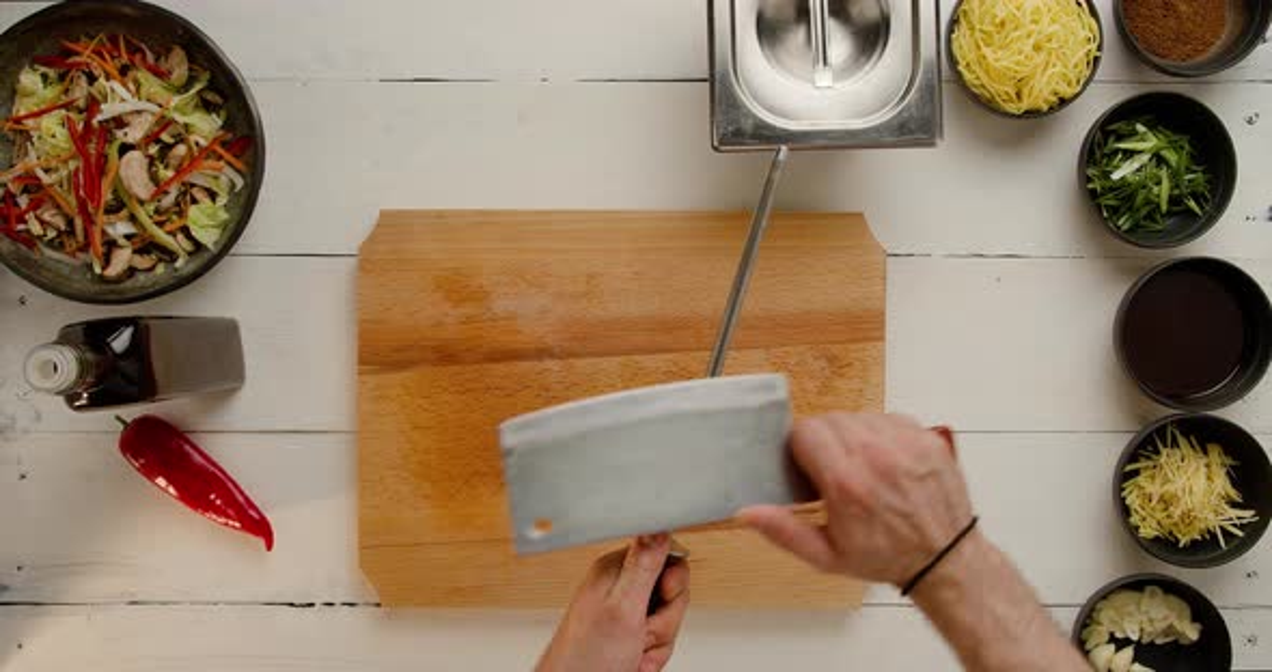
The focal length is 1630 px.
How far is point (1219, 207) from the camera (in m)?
1.208
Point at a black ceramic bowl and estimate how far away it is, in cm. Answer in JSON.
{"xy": [1206, 156], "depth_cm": 122.2}
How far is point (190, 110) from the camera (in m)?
1.184
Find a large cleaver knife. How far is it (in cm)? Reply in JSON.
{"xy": [656, 444], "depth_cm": 96.2}
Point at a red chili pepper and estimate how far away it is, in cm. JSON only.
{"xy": [190, 477], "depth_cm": 122.1}
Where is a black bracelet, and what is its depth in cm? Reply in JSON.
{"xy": [938, 556], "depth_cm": 100.3}
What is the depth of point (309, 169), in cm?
123.5
